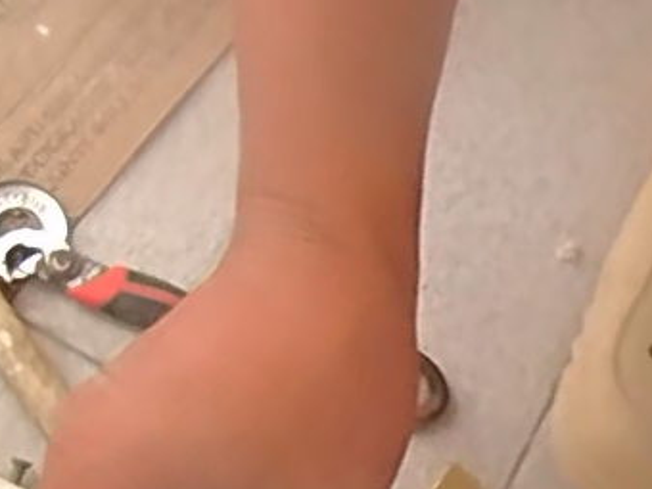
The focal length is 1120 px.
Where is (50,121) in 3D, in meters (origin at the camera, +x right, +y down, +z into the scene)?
(-0.133, -0.060, 0.534)

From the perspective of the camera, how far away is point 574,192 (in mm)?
553

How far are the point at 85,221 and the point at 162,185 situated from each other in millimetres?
41

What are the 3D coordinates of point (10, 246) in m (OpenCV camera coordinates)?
(-0.142, 0.001, 0.495)

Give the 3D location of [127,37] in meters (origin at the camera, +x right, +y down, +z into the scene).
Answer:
(-0.100, -0.104, 0.561)

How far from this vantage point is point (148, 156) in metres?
0.537

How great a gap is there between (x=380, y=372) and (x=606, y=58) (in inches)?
14.36

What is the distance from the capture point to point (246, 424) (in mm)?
256

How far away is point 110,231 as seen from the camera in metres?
0.518

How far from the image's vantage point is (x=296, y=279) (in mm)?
272

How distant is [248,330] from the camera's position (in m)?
0.265

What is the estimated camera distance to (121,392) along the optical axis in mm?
260

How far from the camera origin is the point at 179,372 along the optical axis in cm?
26.1

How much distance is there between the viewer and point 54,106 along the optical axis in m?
0.539
